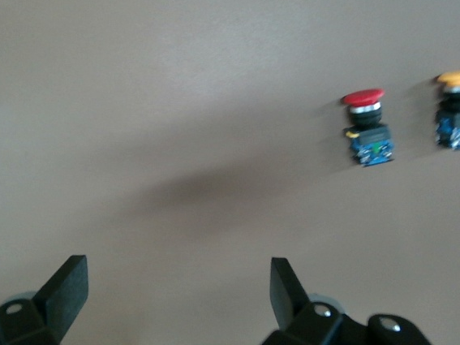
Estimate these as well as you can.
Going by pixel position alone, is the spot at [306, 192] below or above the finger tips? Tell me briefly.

In the picture, the spot at [306, 192] is above the finger tips.

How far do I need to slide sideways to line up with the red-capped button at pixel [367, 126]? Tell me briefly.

Roughly 188 mm right.

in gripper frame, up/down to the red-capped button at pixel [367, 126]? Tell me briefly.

Estimate: 67 mm up.

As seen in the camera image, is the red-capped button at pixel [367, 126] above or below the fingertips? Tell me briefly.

The red-capped button at pixel [367, 126] appears above the fingertips in the camera image.

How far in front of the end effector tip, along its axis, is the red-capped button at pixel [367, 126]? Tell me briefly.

175 mm.

